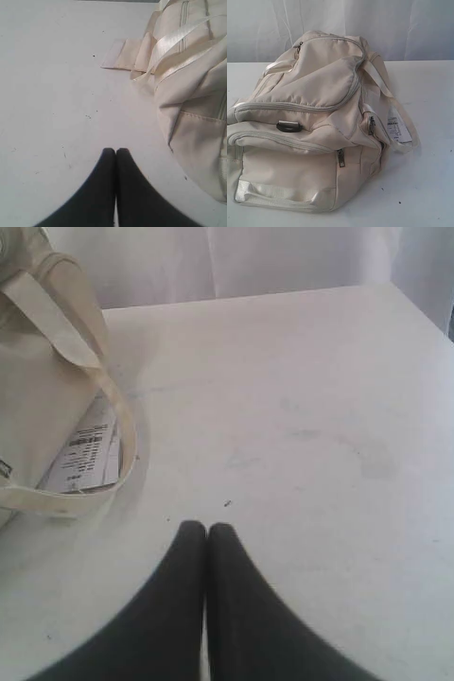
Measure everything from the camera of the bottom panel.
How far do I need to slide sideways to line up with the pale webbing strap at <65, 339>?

left 11.3 centimeters

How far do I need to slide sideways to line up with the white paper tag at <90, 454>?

left 10.0 centimeters

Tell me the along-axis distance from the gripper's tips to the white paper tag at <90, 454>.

about 28.2 centimeters

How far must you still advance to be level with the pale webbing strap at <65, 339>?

about 28.8 centimeters

